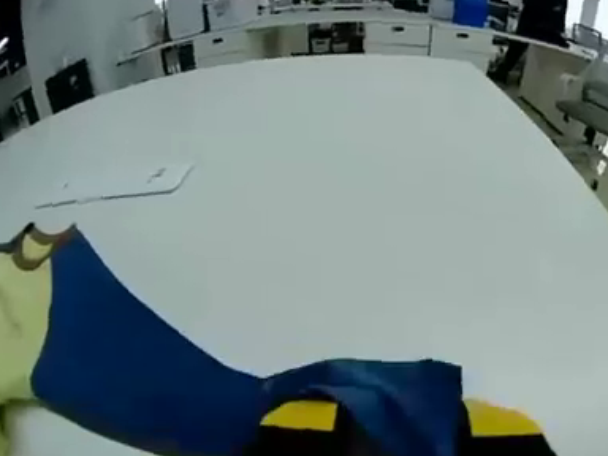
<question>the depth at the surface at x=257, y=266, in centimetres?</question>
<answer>About 24.4 centimetres.</answer>
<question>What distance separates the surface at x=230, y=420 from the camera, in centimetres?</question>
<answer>Roughly 15.4 centimetres from the viewpoint.</answer>
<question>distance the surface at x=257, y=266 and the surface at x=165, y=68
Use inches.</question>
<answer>Just about 116.6 inches.</answer>
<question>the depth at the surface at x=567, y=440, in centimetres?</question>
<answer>Roughly 10.7 centimetres.</answer>
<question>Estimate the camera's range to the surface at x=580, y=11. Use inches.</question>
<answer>The depth is 110.0 inches.</answer>
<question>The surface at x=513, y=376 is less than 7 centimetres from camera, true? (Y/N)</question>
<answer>N</answer>
